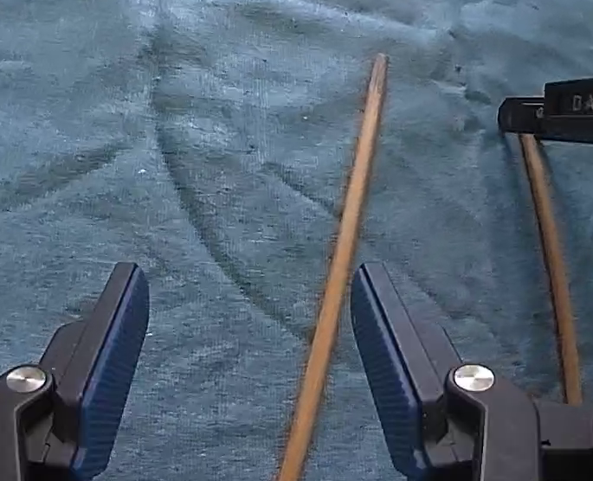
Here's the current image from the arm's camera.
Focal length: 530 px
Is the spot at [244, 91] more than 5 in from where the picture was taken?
yes
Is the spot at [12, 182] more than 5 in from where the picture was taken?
yes
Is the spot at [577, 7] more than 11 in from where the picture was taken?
yes
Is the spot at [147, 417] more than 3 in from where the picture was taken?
yes
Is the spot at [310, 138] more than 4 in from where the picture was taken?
yes
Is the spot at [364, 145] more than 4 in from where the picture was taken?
yes
